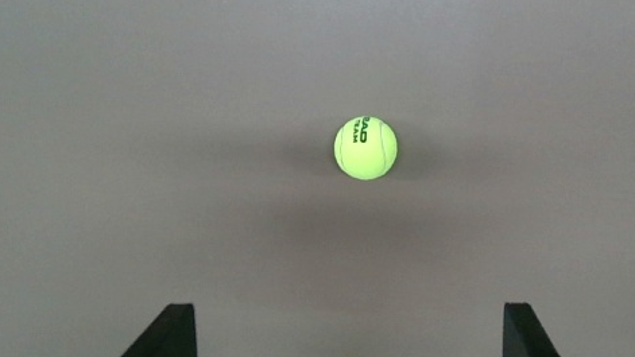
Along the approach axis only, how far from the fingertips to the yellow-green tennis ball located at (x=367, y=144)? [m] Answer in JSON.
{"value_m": 0.349}
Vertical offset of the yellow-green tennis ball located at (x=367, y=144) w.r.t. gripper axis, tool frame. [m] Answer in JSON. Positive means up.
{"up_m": 0.004}
